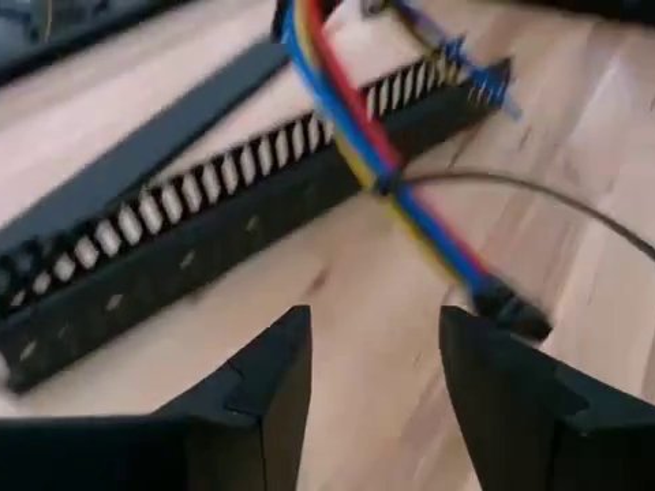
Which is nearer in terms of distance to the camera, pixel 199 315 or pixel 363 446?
pixel 363 446

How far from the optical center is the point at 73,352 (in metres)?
0.236

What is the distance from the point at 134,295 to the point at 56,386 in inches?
2.31

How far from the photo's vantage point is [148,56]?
497 millimetres

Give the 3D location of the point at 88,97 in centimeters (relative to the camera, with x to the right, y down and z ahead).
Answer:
(-23.5, -14.5, 43.8)

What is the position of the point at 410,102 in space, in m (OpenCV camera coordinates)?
(0.061, -0.106, 0.327)

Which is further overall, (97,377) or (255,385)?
(97,377)

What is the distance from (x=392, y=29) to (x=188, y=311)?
17.03 inches

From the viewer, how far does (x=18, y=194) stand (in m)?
0.338

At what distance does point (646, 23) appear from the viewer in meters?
0.471

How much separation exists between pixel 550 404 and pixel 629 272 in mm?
254

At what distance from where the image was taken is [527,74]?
423mm

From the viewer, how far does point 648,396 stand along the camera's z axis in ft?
0.696

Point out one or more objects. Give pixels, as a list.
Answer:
- cables (356, 130)

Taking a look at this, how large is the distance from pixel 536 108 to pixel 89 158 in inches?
15.13

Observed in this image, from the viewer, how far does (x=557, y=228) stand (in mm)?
289

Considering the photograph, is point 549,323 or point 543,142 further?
point 543,142

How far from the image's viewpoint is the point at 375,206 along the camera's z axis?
312 millimetres
